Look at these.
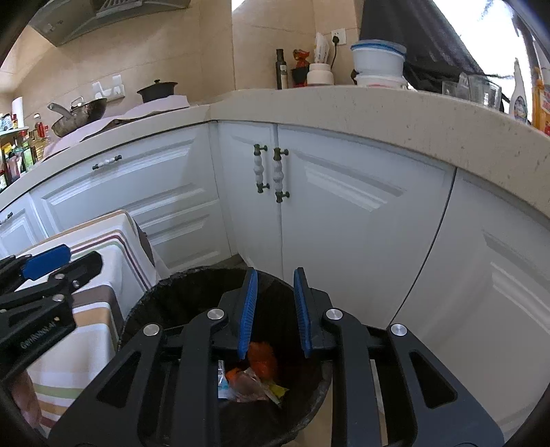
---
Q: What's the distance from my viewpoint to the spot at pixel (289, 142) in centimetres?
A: It's about 38.9 cm away.
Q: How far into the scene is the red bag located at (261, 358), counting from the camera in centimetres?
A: Depth: 30.2 cm.
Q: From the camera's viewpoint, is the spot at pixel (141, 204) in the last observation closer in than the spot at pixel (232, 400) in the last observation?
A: no
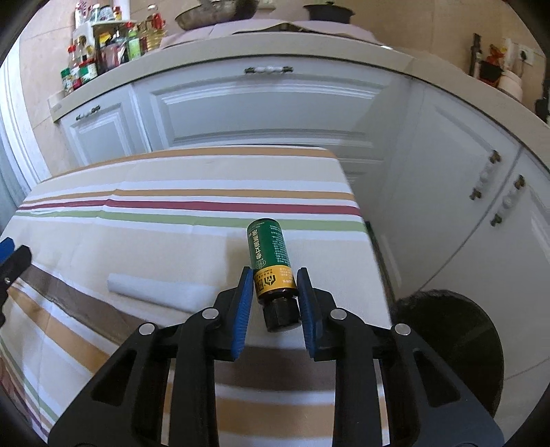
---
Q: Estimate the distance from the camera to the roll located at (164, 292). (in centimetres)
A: Roughly 13.1 cm from the viewpoint.
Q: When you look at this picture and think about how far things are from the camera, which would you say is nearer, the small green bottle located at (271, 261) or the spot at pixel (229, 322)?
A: The spot at pixel (229, 322), I think.
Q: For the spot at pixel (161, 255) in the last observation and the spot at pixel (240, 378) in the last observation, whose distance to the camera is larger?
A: Looks like the spot at pixel (161, 255) in the last observation.
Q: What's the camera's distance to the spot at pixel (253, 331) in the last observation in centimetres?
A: 11.8 cm.
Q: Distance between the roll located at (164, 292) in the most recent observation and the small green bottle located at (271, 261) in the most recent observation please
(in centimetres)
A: Approximately 8.3 cm.
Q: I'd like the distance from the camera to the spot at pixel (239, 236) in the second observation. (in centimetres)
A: Close to 17.3 cm.
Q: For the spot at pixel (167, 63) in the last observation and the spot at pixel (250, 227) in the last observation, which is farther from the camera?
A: The spot at pixel (167, 63) in the last observation is further.
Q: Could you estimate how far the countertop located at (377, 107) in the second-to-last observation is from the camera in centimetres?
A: Depth: 17.9 cm.
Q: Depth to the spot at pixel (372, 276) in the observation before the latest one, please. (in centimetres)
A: It's 31.2 cm away.
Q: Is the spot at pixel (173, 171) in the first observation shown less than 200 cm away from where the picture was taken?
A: yes
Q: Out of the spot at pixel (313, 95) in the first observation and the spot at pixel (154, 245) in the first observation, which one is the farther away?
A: The spot at pixel (154, 245) in the first observation is farther.
